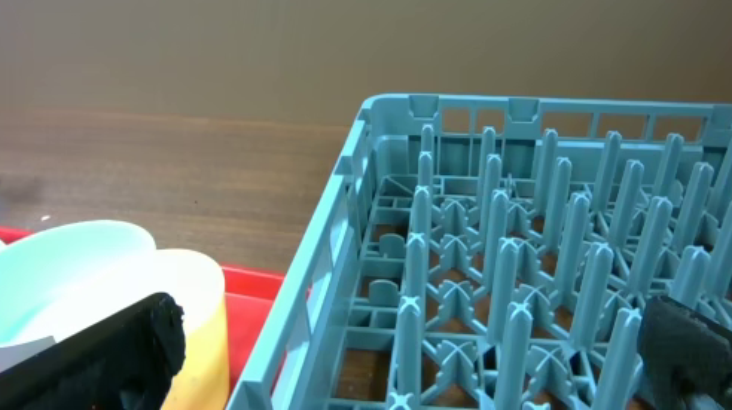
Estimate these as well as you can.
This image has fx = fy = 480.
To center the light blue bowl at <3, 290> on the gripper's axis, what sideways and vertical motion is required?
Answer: left by 27.8 cm, then down by 15.6 cm
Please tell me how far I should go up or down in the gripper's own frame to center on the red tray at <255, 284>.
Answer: down by 17.8 cm
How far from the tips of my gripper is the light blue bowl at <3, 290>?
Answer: 36.5 cm
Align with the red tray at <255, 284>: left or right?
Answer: left
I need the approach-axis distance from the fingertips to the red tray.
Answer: 21.2 cm
